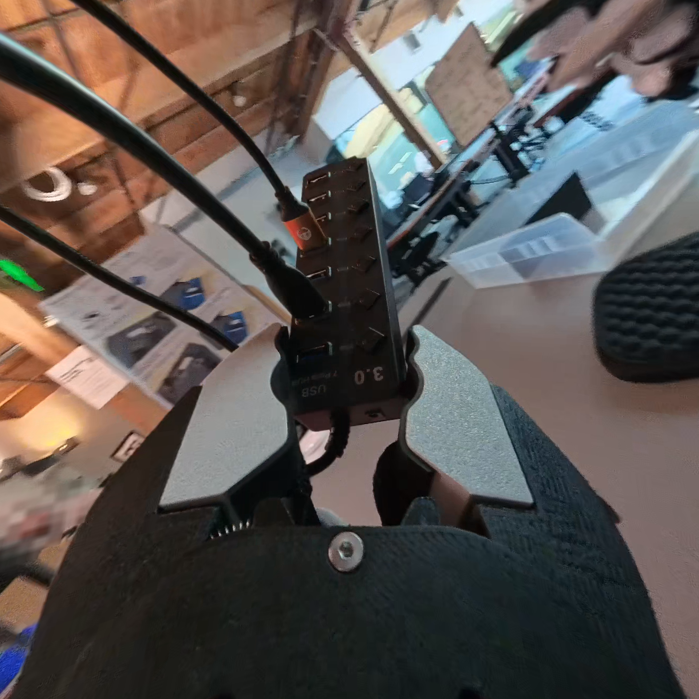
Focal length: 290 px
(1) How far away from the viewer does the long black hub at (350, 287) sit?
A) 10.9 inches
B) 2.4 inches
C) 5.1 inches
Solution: C) 5.1 inches
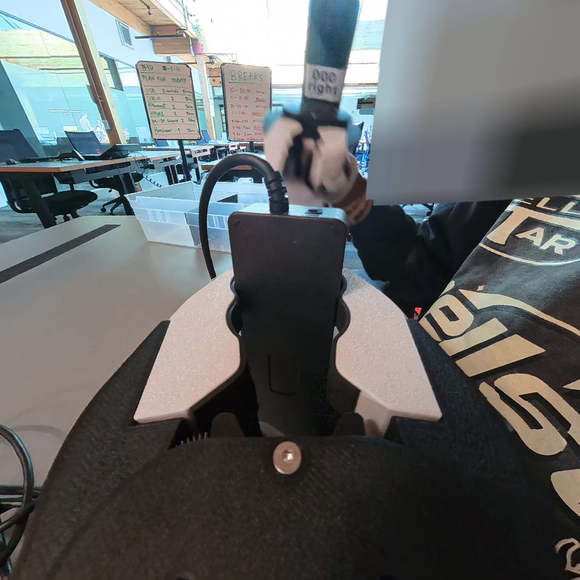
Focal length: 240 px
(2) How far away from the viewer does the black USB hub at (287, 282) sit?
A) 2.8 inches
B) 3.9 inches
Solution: B) 3.9 inches
